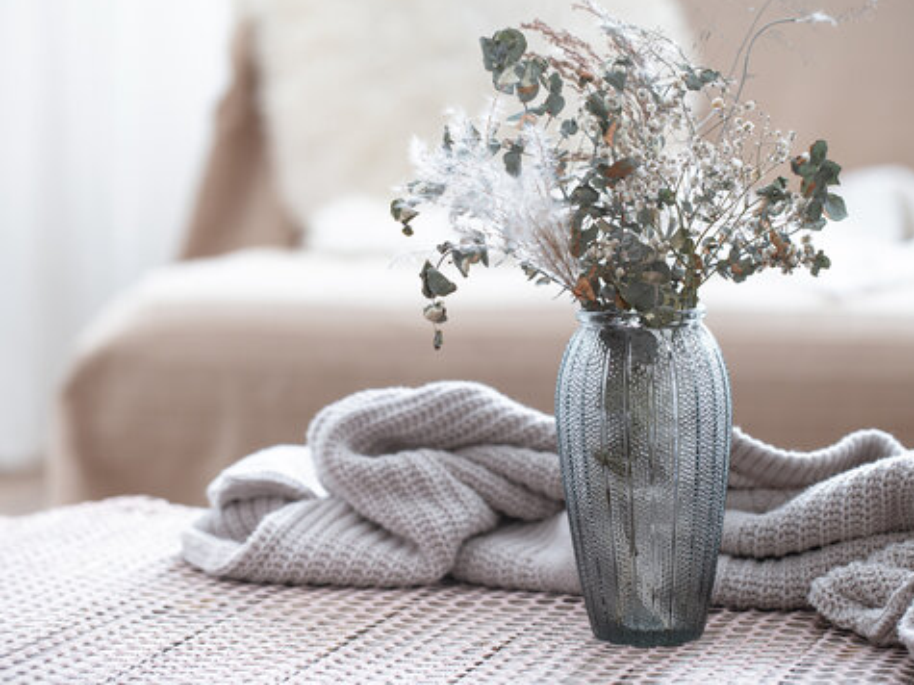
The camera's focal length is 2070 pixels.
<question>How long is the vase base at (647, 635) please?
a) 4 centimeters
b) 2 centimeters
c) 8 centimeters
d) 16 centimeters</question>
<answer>c</answer>
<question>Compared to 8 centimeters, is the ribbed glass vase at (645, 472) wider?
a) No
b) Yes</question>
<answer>b</answer>
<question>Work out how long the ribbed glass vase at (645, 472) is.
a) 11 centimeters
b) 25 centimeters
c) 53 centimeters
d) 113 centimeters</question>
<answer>b</answer>
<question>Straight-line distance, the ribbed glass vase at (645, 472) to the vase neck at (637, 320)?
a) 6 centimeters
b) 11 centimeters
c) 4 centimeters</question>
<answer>b</answer>
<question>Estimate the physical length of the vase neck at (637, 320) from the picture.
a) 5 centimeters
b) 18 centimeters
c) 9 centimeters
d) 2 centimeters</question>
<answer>c</answer>
